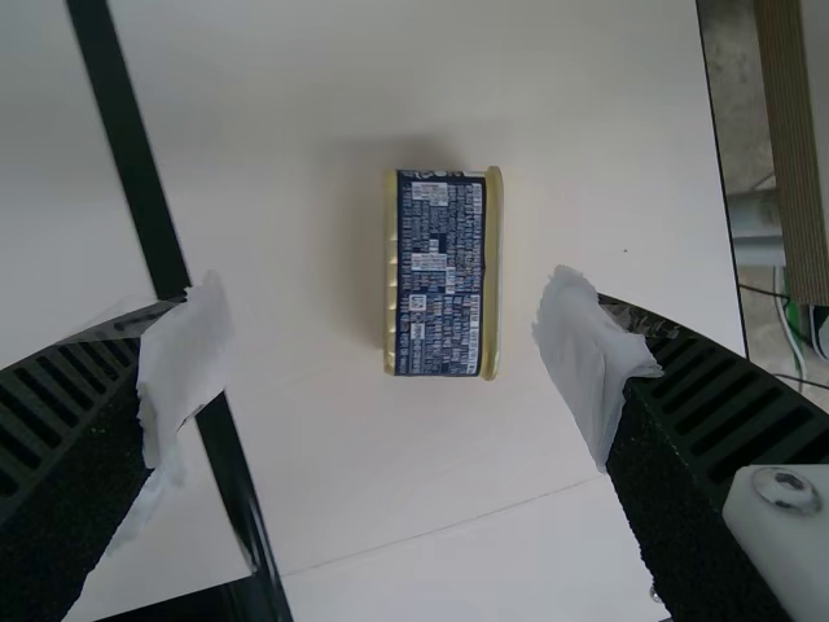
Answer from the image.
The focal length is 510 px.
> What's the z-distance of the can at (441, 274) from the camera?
About 21.6 centimeters.
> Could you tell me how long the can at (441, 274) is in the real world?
About 8.8 centimeters.
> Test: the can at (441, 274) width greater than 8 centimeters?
No.
